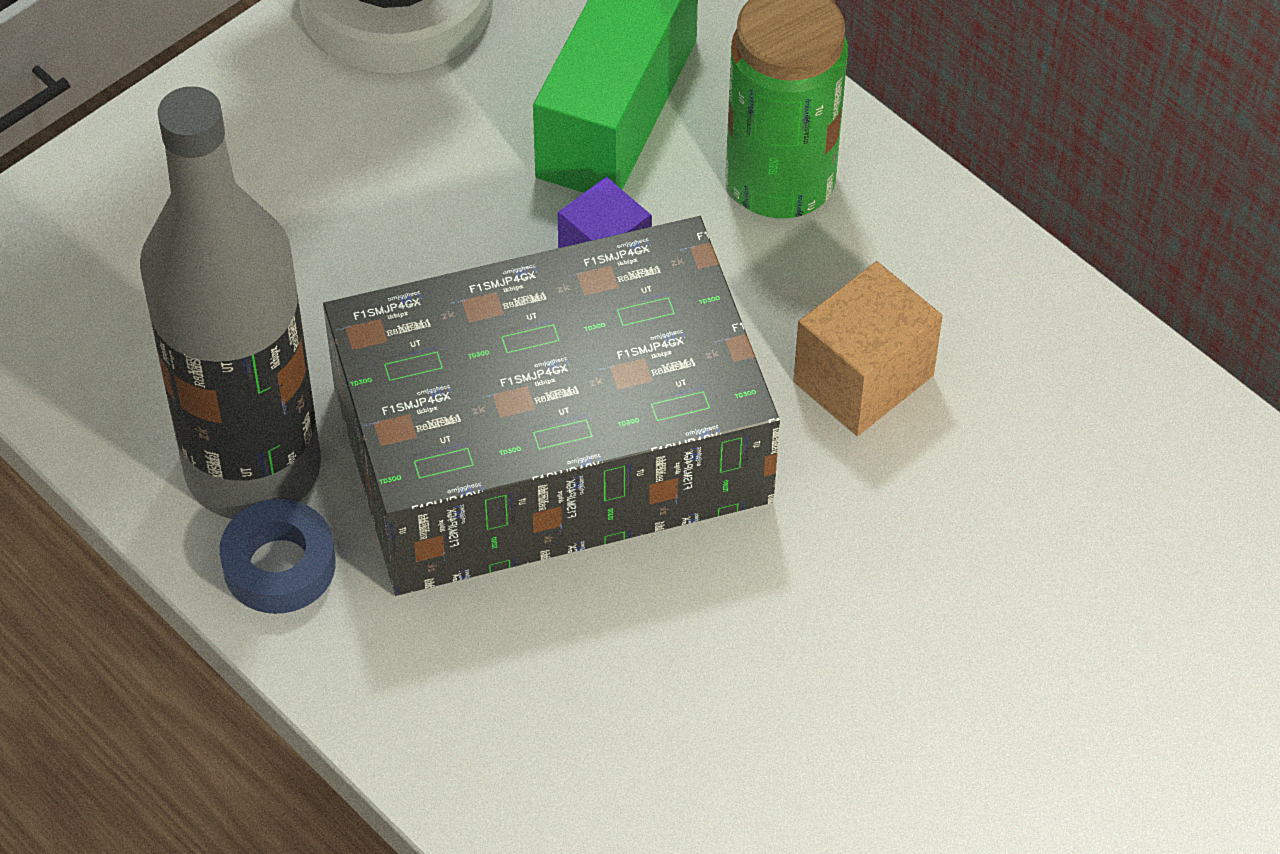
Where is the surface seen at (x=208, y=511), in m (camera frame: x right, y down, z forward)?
(-0.236, 0.046, 1.688)

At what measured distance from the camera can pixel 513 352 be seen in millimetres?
1648

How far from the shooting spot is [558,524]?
5.401 ft

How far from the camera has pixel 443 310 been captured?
1.663 meters

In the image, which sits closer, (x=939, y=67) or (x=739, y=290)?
(x=739, y=290)

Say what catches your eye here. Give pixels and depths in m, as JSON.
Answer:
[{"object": "box", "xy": [551, 404], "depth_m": 1.629}]

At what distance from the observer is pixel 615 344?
5.418 ft

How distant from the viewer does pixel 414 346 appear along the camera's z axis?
5.413 ft

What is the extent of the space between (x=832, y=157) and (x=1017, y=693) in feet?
1.121

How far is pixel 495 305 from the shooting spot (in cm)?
166.6

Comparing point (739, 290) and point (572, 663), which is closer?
point (572, 663)

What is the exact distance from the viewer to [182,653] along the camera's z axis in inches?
102.87

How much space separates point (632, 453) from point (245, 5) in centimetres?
152.2

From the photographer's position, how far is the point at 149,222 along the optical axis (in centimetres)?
180.0

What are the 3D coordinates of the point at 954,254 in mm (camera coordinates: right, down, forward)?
(182, -100, 1790)

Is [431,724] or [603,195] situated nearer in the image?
[431,724]

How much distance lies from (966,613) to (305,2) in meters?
0.554

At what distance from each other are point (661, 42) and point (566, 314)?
21.6 centimetres
